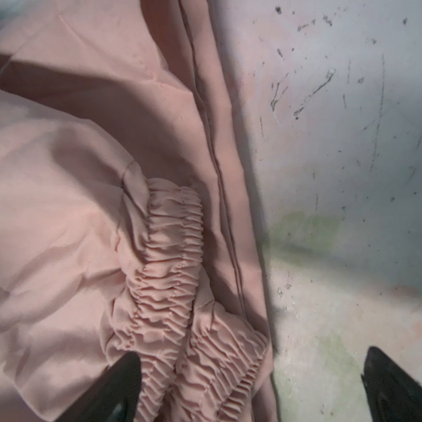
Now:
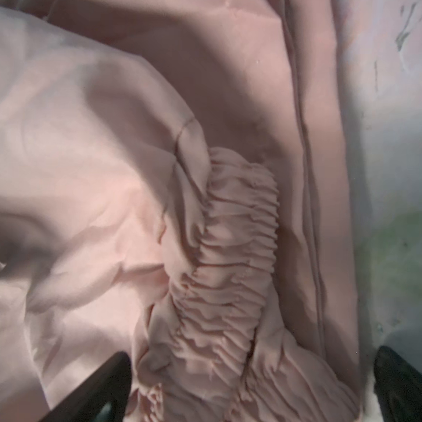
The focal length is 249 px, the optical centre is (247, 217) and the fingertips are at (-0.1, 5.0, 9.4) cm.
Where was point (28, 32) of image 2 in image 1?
out of view
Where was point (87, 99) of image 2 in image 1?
[54, 157]
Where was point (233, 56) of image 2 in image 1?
[162, 112]
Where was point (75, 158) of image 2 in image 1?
[43, 197]
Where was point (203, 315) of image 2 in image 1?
[154, 299]
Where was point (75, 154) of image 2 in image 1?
[45, 195]
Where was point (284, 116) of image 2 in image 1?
[202, 153]
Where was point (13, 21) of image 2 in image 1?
out of view
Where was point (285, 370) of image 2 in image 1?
[216, 328]
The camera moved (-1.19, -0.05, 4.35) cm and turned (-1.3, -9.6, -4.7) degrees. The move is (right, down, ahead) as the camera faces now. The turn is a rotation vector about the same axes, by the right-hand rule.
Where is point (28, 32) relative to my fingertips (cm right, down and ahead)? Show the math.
In image 1: out of view, so can't triangulate
Depth by eye ≈ 9.5 cm
Right of the camera ≈ -8.3 cm
Down from the camera ≈ -6.6 cm
Offset = (right, down, depth) − fingertips = (-8.3, -6.6, 9.5) − (-0.1, 5.0, 9.4) = (-8.2, -11.6, 0.1) cm
Between the fingers? no
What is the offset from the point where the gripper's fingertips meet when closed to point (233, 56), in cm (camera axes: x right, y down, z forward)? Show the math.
In image 1: (162, 112)
Lens distortion: small
Without the rotation = (162, 112) rotated by (1.3, 9.6, 4.7) degrees = (215, 105)
Shift in y = 105 − 56 = 49 px
Pixels from centre = 105 − 217 = -112 px
Depth = (focal length × move down − pixels from centre × move ahead) ÷ shift = (249 × (-0.05) − (-112) × 4.35) ÷ 49 = (-12.45 − (-487.2)) ÷ 49 = 474.75 ÷ 49 = 9.7 cm
Right of the camera ≈ -0.5 cm
Down from the camera ≈ -5.9 cm
Offset = (right, down, depth) − fingertips = (-0.5, -5.9, 9.7) − (-0.1, 5.0, 9.4) = (-0.4, -10.9, 0.3) cm
Between the fingers? no
